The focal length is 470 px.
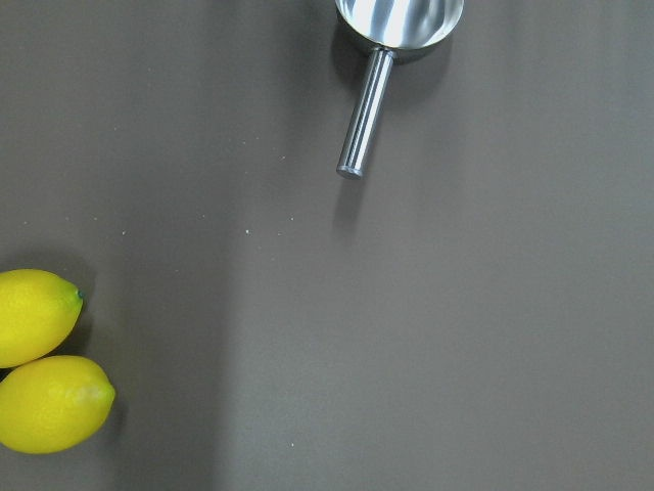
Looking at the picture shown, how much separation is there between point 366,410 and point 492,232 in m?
0.178

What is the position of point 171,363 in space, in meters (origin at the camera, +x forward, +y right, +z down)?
(0.378, -0.126, 0.096)

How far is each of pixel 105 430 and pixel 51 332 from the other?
9.9cm

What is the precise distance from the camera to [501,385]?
0.388 m

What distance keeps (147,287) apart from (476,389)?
27.9cm

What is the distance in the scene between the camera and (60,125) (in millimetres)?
374

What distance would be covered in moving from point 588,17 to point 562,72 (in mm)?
50

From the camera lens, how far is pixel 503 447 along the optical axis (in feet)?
1.274

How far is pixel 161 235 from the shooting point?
377 mm

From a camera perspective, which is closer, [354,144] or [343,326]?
[354,144]

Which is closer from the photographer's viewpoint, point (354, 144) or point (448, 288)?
point (354, 144)

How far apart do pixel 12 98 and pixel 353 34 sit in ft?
0.893

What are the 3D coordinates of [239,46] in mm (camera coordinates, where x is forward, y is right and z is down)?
(379, -71, -158)

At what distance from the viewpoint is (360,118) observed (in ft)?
1.087

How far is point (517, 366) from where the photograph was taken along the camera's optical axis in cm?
38.8

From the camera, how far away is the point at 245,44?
1.243 ft

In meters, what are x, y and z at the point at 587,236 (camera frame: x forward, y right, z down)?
(0.389, 0.213, -0.006)

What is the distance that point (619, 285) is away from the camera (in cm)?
39.0

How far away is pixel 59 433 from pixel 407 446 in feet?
0.847

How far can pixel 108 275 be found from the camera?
1.233 feet

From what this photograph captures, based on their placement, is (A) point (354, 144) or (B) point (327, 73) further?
(B) point (327, 73)
